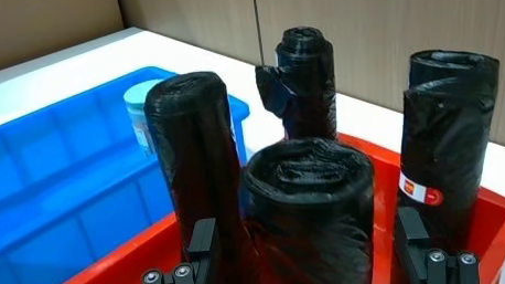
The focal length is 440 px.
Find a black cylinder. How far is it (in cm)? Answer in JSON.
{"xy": [310, 186], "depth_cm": 15.1}
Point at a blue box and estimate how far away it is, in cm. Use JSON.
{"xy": [52, 188], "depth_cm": 41.4}
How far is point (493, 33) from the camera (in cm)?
38.9
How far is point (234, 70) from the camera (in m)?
0.634
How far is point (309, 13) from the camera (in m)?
0.530
